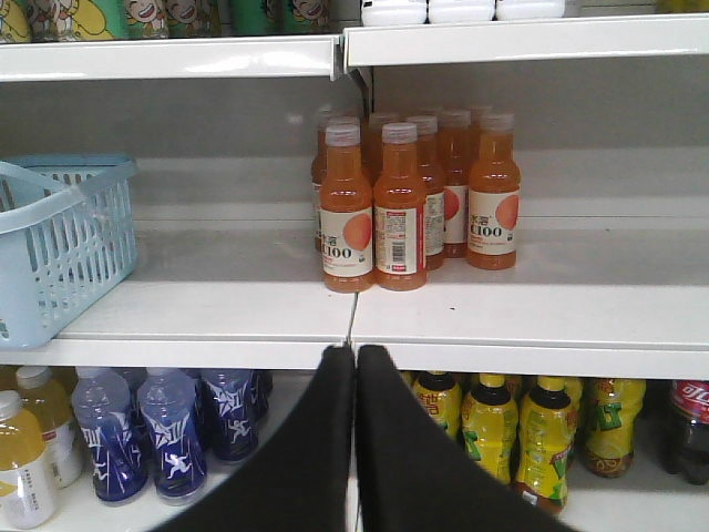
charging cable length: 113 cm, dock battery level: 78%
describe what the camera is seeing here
Store-style white shelves with orange-red drink bottles and a light blue basket on the middle shelf, more bottles on the shelf below, and a dark gripper part poking in from the bottom.
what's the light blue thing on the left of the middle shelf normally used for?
holding or carrying items
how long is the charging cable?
113 cm
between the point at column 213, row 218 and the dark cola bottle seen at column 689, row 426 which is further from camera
point at column 213, row 218
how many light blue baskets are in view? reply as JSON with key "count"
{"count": 1}
